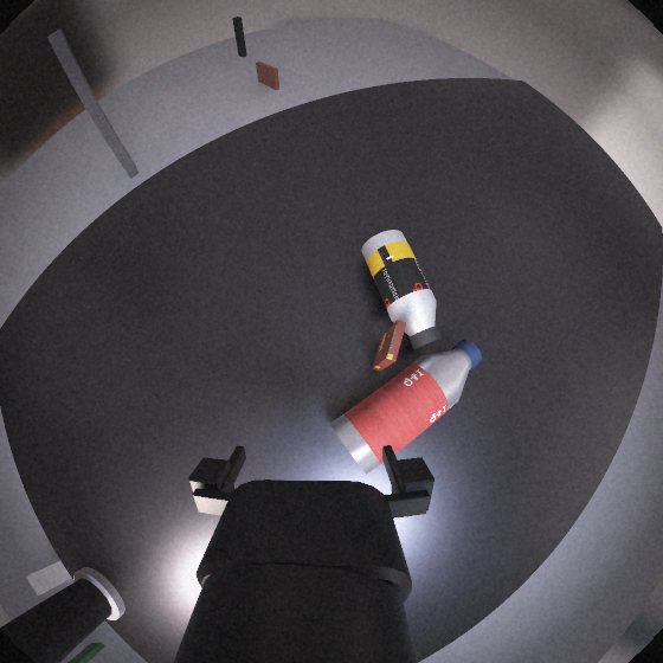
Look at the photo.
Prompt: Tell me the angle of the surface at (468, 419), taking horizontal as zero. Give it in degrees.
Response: 0°

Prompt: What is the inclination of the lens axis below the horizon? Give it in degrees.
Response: 74°

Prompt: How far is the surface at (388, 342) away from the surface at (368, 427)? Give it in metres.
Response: 0.072 m

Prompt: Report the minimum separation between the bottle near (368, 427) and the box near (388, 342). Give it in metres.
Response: 0.012 m

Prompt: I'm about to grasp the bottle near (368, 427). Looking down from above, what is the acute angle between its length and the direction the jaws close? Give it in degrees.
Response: 33°

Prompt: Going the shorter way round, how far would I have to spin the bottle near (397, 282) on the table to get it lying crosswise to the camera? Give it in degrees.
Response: 71°

